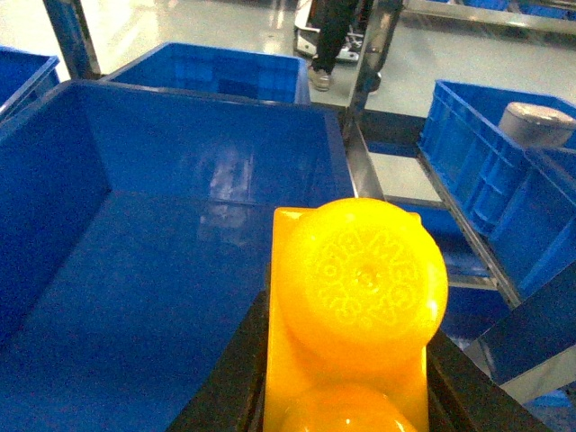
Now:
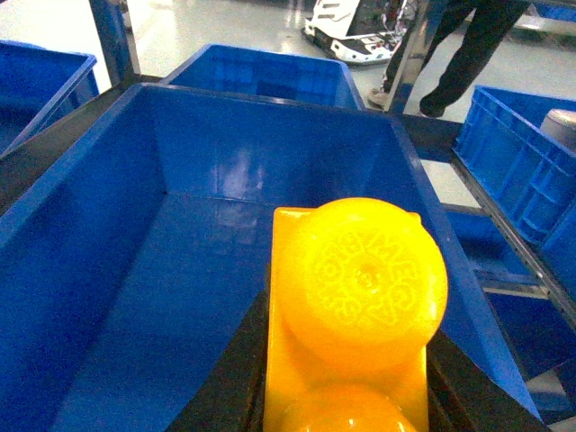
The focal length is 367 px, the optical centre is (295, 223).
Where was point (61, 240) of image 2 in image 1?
out of view
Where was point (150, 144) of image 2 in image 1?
[88, 141]
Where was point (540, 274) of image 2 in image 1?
[491, 266]
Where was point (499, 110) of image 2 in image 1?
[456, 103]
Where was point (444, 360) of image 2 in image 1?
on the gripper
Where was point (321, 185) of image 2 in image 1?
[266, 180]
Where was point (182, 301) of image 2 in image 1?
[113, 297]
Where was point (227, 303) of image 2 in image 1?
[159, 298]
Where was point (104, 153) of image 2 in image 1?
[23, 149]
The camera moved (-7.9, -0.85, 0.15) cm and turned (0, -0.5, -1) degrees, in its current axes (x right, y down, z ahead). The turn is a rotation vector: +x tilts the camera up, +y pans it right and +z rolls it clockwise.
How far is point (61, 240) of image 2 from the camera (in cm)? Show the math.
Match in image 1: out of view, so can't triangulate
Estimated depth ≈ 30.8 cm
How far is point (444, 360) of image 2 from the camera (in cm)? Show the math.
Match in image 1: it moves with the camera, so can't triangulate
Estimated depth ≈ 6.7 cm
